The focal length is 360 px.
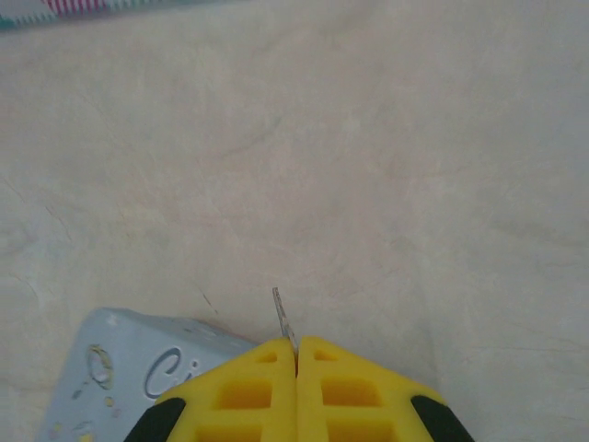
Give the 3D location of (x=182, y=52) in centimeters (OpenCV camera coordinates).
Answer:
(-9.7, -15.4, 32.5)

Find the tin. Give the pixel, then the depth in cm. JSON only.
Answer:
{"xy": [129, 368], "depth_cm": 16.0}

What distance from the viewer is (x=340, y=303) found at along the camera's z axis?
0.21m

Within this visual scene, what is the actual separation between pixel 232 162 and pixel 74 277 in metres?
0.16

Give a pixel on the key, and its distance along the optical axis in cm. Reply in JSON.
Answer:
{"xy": [283, 318], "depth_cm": 21.8}

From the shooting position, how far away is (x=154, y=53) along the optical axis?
1.109ft

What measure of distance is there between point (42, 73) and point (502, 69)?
444mm

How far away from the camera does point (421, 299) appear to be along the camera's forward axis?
19.8 cm

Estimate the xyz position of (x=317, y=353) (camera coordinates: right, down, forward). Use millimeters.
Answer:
(6, 30, 82)

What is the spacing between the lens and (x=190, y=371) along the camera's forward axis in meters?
0.15

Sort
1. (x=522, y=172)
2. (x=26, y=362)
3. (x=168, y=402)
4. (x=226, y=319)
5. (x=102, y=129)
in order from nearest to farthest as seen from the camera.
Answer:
(x=168, y=402), (x=522, y=172), (x=226, y=319), (x=26, y=362), (x=102, y=129)

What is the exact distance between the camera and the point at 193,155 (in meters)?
0.28

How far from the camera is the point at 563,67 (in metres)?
0.21

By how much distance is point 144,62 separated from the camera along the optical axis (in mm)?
339

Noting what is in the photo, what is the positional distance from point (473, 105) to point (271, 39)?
16.6 cm

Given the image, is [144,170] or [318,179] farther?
[144,170]

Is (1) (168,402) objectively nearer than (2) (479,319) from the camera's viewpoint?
Yes

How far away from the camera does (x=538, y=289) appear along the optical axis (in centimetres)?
18.1
